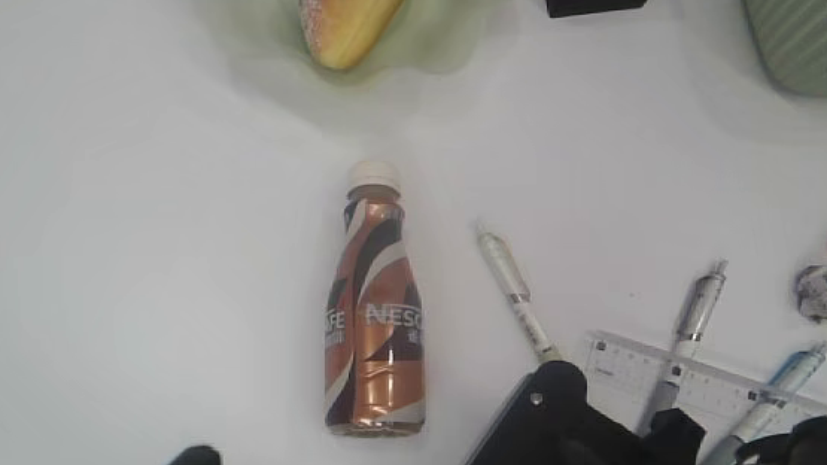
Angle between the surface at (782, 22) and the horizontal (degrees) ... 84°
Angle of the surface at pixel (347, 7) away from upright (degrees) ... 66°
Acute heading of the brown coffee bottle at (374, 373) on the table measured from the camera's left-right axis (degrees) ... 89°
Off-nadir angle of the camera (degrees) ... 20°
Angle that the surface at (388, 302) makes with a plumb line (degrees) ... 76°
